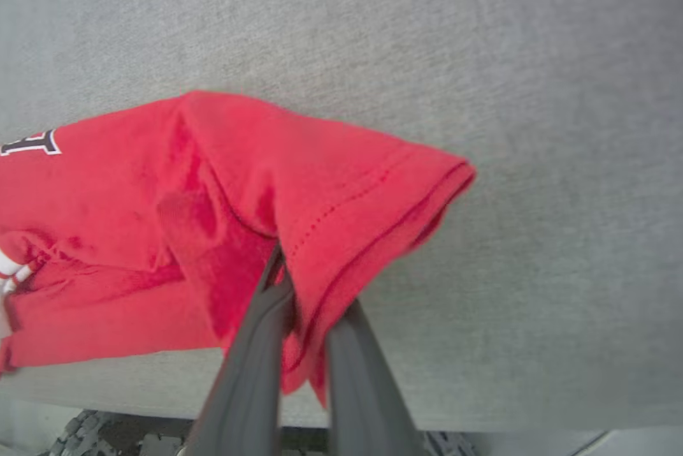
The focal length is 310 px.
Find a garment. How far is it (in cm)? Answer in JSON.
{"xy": [96, 230], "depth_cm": 19.1}
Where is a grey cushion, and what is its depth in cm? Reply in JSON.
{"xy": [541, 314], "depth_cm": 11.7}
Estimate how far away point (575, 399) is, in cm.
11.5
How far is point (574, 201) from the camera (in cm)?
11.4
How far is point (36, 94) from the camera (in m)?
0.21
